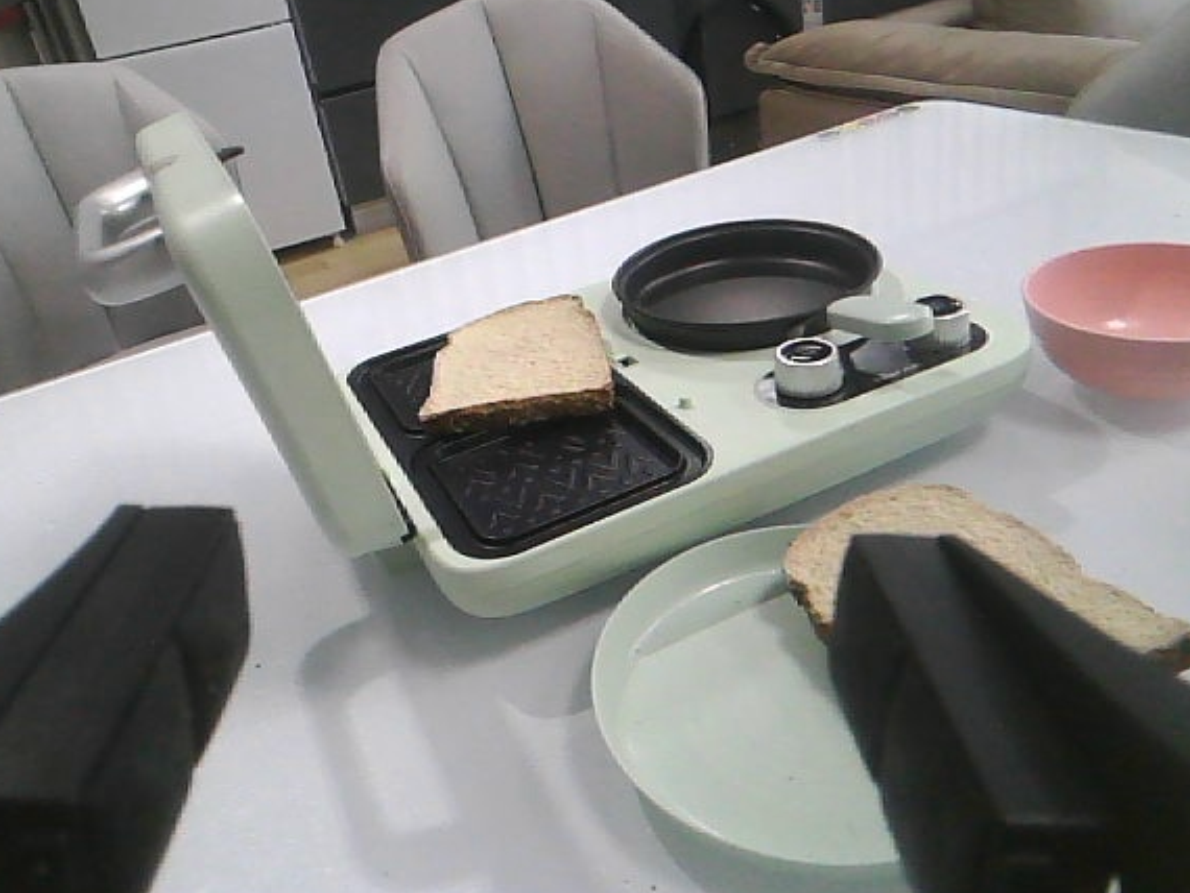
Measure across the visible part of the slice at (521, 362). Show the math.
Real size ≈ 10.1 cm
Edges: (432, 376), (604, 350)
Size in pixels = sqrt((604 - 432)^2 + (376 - 350)^2) = 174 px
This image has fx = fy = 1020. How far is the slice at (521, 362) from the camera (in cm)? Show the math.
Distance from the camera = focal length * real size / size in pixels = 1020 * 10.1 / 174 = 59.2 cm
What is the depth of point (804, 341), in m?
0.540
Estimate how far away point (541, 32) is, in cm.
147.7
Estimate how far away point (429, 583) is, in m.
0.537
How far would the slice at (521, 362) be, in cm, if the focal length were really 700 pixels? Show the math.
Distance from the camera = focal length * real size / size in pixels = 700 * 10.1 / 174 = 40.6 cm
